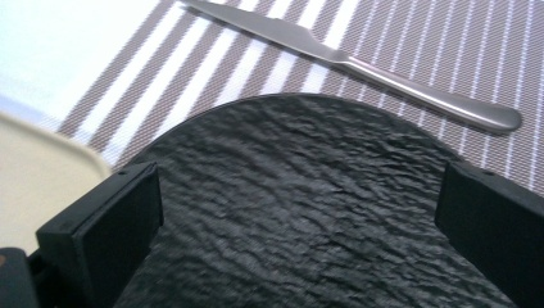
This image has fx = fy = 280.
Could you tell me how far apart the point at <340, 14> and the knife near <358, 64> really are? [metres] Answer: They're about 0.048 metres apart.
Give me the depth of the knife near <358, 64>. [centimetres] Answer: It's 17.3 centimetres away.
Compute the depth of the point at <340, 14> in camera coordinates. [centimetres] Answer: Roughly 19.6 centimetres.
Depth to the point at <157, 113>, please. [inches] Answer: 6.6 inches or so.
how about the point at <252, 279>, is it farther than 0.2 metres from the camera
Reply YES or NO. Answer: NO.
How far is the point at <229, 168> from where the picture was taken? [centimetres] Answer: Close to 14.0 centimetres.
